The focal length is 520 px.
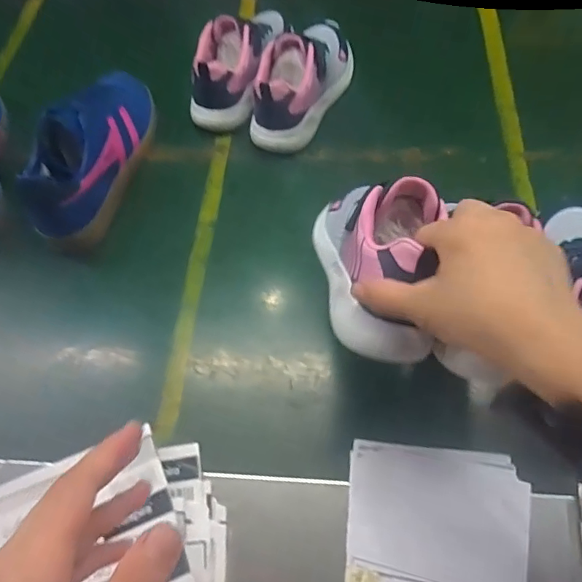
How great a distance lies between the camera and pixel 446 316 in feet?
0.940

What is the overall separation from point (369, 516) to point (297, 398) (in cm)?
12.3

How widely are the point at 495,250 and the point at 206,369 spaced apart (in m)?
0.302

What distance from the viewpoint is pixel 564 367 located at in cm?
24.4

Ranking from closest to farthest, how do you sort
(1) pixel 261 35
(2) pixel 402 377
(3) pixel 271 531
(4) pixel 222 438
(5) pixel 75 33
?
(3) pixel 271 531, (4) pixel 222 438, (2) pixel 402 377, (1) pixel 261 35, (5) pixel 75 33

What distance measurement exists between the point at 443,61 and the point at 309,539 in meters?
0.600

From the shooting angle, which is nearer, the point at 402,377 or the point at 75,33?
the point at 402,377

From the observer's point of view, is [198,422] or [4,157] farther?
[4,157]

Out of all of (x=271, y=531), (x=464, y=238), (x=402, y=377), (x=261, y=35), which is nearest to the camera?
(x=464, y=238)

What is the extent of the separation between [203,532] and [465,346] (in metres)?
0.239

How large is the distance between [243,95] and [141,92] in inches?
5.19

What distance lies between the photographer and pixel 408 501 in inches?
15.08

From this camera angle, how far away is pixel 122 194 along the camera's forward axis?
1.974 ft

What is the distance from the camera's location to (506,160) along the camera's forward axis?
598 millimetres

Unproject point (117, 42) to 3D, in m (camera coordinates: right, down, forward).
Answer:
(-0.245, -0.352, 0.730)

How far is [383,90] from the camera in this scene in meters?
0.684

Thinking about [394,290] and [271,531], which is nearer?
[394,290]

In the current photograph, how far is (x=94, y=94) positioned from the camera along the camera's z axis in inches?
22.85

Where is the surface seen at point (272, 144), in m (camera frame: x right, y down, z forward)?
(-0.022, -0.173, 0.608)

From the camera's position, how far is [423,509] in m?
0.380

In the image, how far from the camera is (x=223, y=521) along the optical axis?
39.1 cm

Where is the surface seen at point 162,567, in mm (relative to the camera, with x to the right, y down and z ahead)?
(-52, 111, 208)

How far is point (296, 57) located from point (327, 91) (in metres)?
0.059
